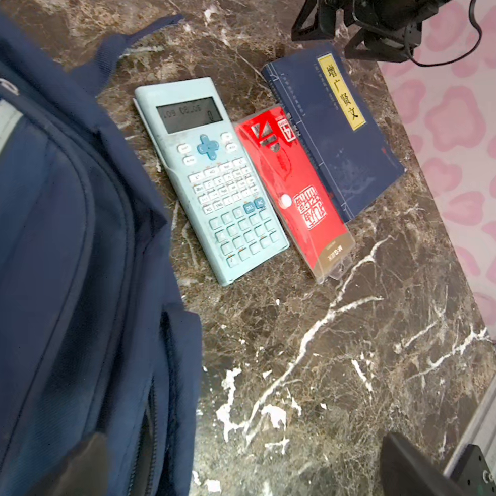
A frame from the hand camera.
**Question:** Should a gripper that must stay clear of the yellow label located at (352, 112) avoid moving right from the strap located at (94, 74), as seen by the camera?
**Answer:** yes

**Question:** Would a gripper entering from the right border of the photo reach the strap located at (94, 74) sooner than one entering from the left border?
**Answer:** no

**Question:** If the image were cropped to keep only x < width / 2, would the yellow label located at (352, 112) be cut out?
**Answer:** yes

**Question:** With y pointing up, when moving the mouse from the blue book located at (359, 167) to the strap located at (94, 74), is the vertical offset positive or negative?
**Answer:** positive

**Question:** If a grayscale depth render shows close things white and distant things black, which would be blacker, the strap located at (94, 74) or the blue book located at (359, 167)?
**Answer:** the blue book

